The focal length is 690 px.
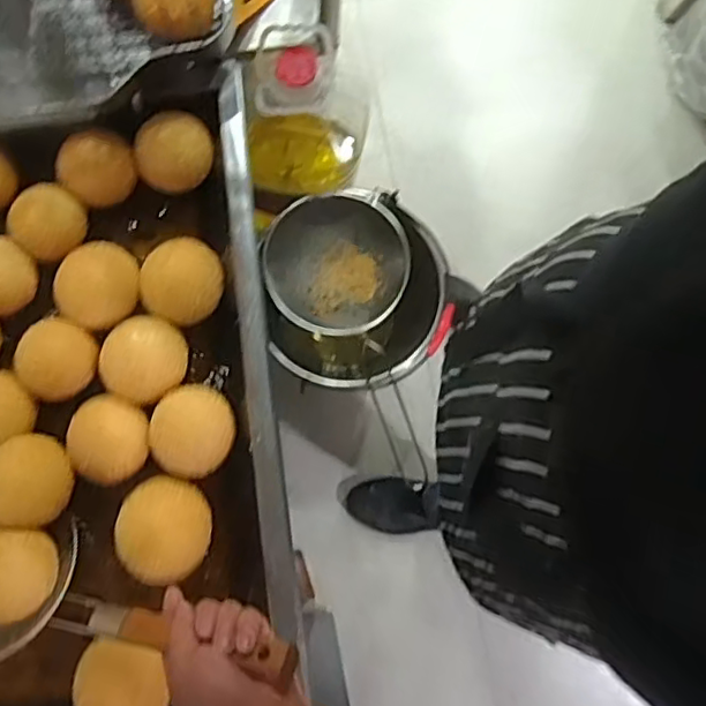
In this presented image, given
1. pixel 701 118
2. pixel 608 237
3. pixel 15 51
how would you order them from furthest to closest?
pixel 701 118, pixel 15 51, pixel 608 237

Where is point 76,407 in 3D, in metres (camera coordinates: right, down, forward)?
(-0.271, 0.053, 0.671)

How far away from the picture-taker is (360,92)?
4.838ft

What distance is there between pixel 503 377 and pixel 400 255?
2.233ft

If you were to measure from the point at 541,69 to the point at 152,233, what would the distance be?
3.861 ft

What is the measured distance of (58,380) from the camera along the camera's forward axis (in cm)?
67.1

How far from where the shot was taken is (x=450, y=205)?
150.2 cm

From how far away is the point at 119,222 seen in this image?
743 millimetres

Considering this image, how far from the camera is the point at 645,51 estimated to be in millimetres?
1568

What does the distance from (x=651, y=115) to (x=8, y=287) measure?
1435 mm

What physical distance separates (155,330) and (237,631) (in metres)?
0.295

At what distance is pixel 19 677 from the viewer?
69.6cm

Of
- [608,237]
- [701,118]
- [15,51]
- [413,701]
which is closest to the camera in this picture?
[608,237]

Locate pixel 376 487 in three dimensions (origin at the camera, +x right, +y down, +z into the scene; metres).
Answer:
(0.039, 0.246, 1.403)

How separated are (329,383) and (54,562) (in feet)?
1.783

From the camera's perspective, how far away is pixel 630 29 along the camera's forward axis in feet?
5.160

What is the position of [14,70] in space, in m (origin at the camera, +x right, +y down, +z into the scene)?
(-0.351, -0.290, 0.648)

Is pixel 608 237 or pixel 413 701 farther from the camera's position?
pixel 413 701

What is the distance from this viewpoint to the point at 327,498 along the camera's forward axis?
1361mm

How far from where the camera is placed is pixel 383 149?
1.486 meters

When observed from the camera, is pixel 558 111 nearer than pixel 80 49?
No

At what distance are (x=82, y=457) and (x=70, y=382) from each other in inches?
2.86

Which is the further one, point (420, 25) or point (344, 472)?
point (420, 25)
